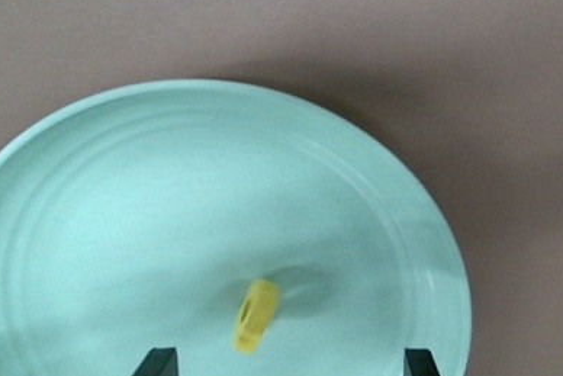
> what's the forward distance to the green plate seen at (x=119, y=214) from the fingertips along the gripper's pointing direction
5.5 cm
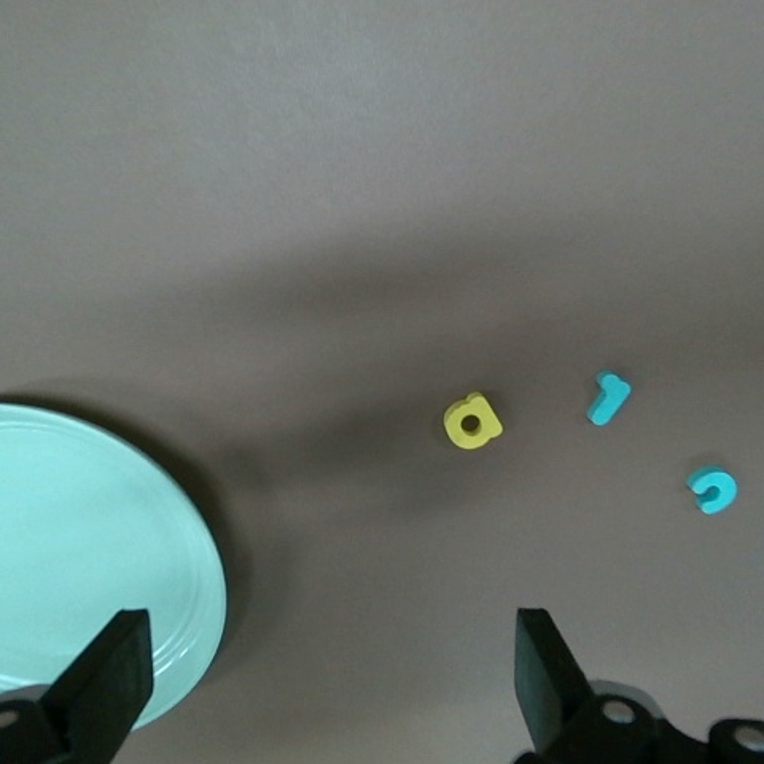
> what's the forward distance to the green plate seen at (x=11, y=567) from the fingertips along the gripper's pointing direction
14.8 cm
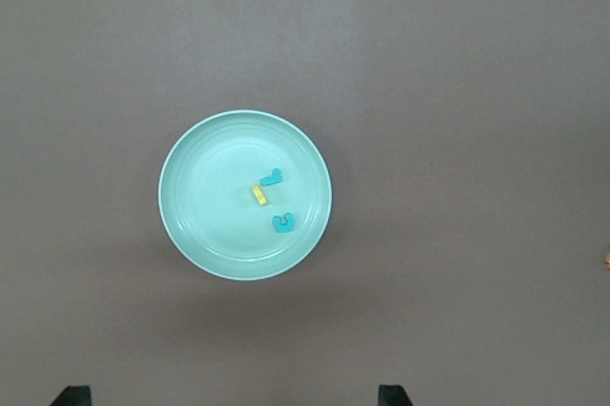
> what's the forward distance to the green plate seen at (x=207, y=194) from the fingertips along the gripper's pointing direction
41.5 cm
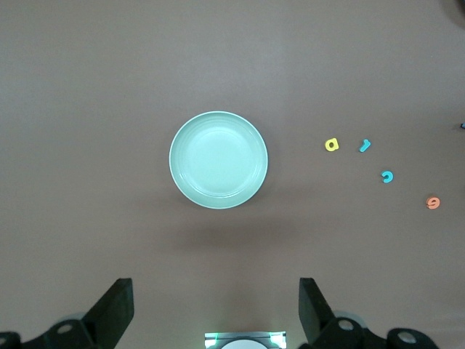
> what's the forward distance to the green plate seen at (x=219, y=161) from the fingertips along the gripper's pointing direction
42.9 cm
